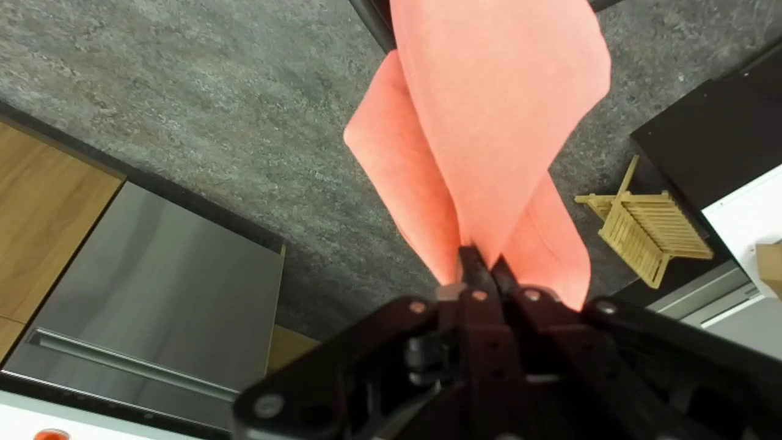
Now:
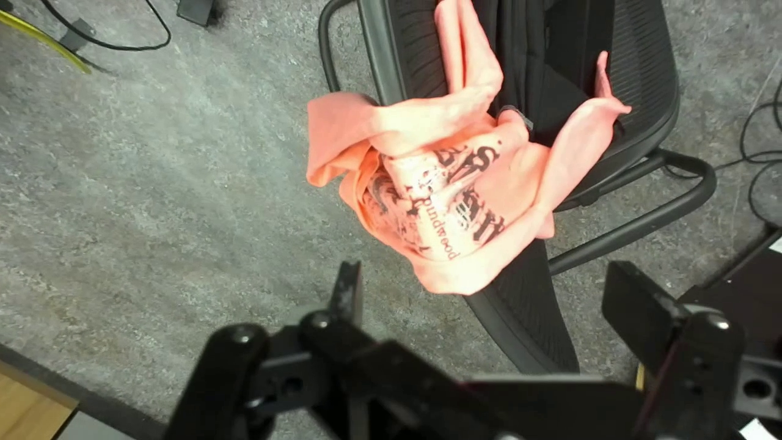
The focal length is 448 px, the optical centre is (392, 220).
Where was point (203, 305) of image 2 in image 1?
[216, 92]
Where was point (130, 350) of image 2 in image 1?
[159, 133]
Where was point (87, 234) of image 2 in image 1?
[93, 19]
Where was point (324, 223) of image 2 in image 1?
[322, 8]
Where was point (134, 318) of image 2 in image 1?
[155, 103]
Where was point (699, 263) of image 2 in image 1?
[720, 55]
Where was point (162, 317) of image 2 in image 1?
[180, 103]
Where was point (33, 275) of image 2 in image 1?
[55, 60]
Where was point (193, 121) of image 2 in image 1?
out of view
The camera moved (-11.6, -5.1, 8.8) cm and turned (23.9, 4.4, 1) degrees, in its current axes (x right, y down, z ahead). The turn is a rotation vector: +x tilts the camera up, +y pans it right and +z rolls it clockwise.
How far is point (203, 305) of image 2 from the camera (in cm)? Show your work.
Match in image 1: (216, 92)
Lens distortion: small
Corrected for the turn = (216, 92) rotated by (-23.9, -4.4, -1) degrees = (180, 285)
Parallax in x = 180 − 203 = -23 px
Pixels from centre = 180 − 392 = -212 px
Depth = (focal length × move right − pixels from centre × move ahead) / parallax = (448 × (-11.6) − (-212) × 8.8) / (-23) = (-5196.8 − (-1865.6)) / (-23) = -3331.2 / (-23) = 144.8 cm
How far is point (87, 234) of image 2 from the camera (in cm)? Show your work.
Match in image 1: (93, 19)
Lens distortion: small
Corrected for the turn = (93, 19) rotated by (-23.9, -4.4, -1) degrees = (69, 218)
Parallax in x = 69 − 87 = -18 px
Pixels from centre = 69 − 392 = -323 px
Depth = (focal length × move right − pixels from centre × move ahead) / parallax = (448 × (-11.6) − (-323) × 8.8) / (-18) = (-5196.8 − (-2842.4)) / (-18) = -2354.4 / (-18) = 130.8 cm
